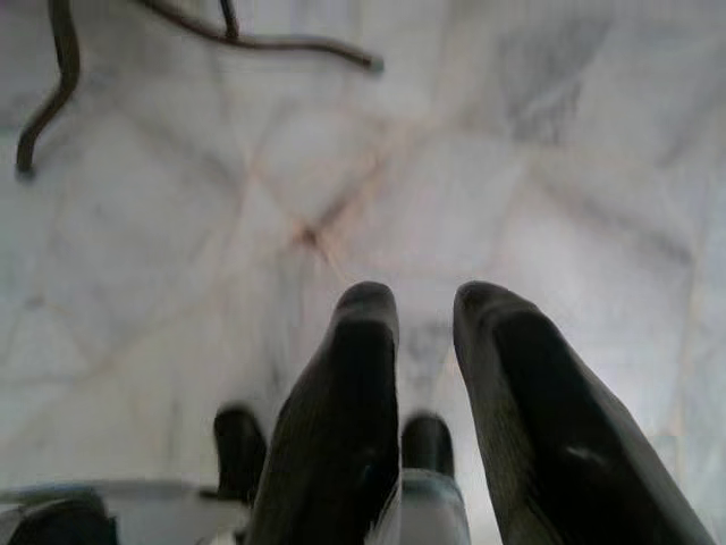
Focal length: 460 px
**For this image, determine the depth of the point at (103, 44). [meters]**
0.892 meters

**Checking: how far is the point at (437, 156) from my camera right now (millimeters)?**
724 millimeters

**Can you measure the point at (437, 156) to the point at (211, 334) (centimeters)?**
45.4 centimeters

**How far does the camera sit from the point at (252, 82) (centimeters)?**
83.6 centimeters

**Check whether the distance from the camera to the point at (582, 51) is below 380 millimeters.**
no

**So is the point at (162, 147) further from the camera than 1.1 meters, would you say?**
no

